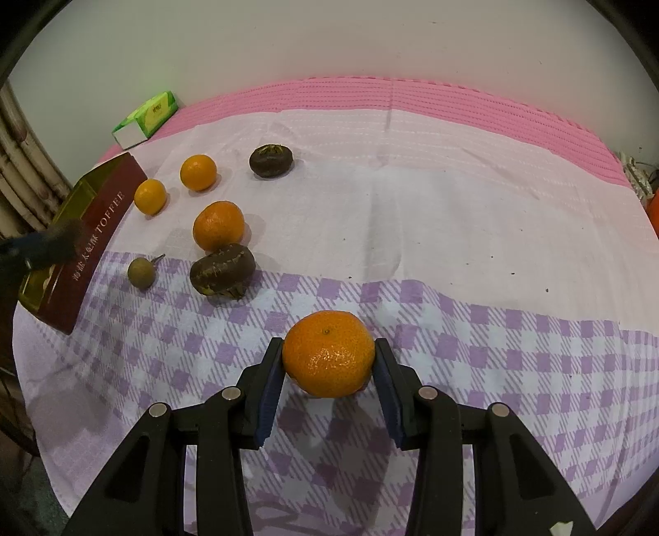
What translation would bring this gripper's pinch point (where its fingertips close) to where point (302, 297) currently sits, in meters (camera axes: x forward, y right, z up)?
(0.020, -0.017, 0.026)

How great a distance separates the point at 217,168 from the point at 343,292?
7.79 inches

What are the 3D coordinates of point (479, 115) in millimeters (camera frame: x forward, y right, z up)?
(242, 203, 221)

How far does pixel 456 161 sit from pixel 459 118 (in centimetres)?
11.1

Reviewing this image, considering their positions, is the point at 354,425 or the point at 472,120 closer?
the point at 354,425

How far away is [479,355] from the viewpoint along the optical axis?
4.68 inches

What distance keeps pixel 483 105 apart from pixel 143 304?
1.555ft

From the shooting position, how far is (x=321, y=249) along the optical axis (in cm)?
16.4

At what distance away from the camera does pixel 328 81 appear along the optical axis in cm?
32.1

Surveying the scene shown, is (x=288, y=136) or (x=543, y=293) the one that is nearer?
(x=543, y=293)

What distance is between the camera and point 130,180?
0.757 ft

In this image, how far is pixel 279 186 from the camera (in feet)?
0.66

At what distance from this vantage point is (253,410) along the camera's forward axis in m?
0.07

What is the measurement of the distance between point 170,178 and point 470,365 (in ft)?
1.10

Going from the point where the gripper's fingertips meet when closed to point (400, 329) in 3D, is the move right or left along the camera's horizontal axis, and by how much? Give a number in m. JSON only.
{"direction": "right", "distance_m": 0.035}

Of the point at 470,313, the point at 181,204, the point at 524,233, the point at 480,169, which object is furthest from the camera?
the point at 181,204

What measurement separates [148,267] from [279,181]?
13.1 cm

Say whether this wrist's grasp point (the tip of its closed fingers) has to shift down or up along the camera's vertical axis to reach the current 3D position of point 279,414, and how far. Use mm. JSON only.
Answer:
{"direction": "down", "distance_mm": 34}

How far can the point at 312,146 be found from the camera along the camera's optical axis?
22.5 cm

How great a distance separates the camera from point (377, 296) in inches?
5.37

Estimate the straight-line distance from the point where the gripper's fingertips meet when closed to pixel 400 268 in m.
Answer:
0.06

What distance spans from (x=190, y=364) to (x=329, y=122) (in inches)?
10.65

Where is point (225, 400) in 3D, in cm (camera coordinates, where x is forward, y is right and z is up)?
(7.2, -3.4, -4.0)

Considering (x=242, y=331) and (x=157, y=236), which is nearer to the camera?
(x=242, y=331)

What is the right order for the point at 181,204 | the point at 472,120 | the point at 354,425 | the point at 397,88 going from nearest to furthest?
the point at 354,425, the point at 181,204, the point at 472,120, the point at 397,88

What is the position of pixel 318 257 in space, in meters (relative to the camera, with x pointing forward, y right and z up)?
(0.161, -0.007, 0.014)

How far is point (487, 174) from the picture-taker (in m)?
0.18
